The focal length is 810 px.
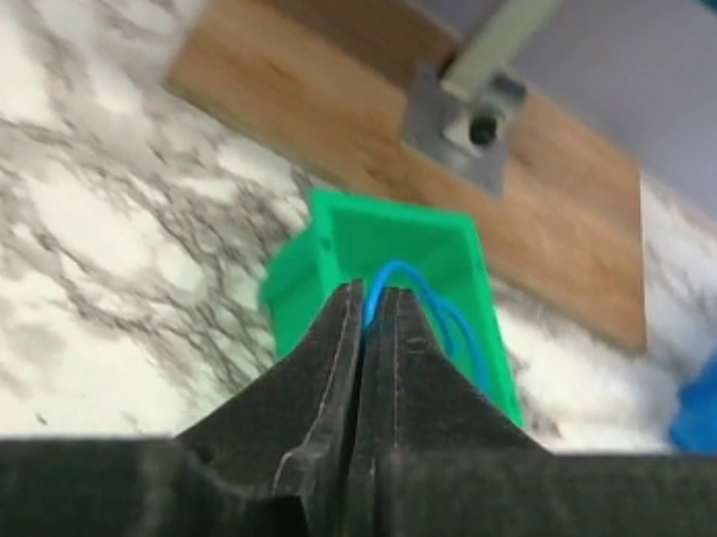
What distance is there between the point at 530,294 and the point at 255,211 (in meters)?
0.233

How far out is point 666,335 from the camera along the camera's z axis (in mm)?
716

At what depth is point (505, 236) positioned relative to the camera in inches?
24.97

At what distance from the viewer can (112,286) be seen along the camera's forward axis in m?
0.455

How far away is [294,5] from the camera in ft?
2.019

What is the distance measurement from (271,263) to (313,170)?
0.299 feet

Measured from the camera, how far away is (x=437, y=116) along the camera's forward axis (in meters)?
0.646

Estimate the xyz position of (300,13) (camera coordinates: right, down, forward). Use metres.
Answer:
(-0.045, -0.197, 0.616)

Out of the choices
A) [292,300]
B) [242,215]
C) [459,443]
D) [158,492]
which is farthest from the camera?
[242,215]

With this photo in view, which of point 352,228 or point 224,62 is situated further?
point 224,62

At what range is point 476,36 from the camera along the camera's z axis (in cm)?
56.4

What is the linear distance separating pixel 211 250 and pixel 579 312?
0.307 m

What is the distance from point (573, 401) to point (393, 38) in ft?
1.073

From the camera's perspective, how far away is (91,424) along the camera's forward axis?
41.9cm

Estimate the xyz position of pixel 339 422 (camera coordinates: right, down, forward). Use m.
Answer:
(-0.002, 0.016, 0.086)

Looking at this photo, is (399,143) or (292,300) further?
(399,143)

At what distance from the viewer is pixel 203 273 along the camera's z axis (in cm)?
48.9

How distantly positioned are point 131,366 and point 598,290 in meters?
0.396

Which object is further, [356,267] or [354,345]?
[356,267]

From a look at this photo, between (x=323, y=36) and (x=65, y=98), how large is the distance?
211mm

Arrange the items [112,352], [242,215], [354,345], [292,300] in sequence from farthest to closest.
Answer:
[242,215], [292,300], [112,352], [354,345]

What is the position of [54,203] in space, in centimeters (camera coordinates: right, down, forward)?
(-16.8, -3.7, 45.7)

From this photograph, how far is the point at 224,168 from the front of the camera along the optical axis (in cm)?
53.0
